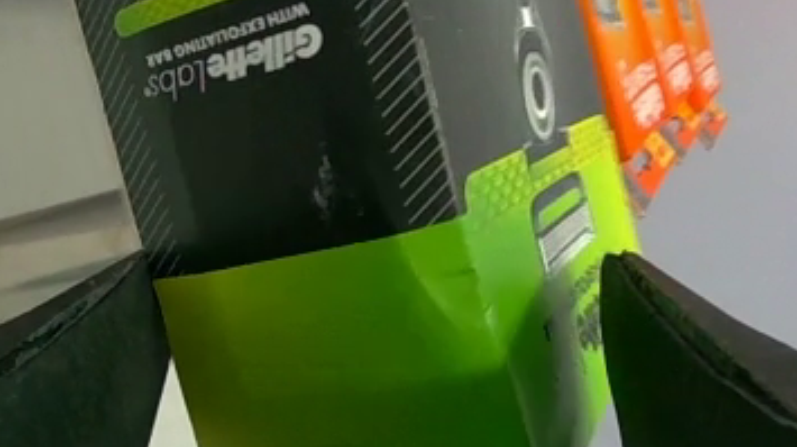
The orange razor pack near [623, 61] lies to the gripper's right.
Only counting the approach direction, the orange razor pack near [623, 61] is forward of the fingertip plane by 18.8 cm.
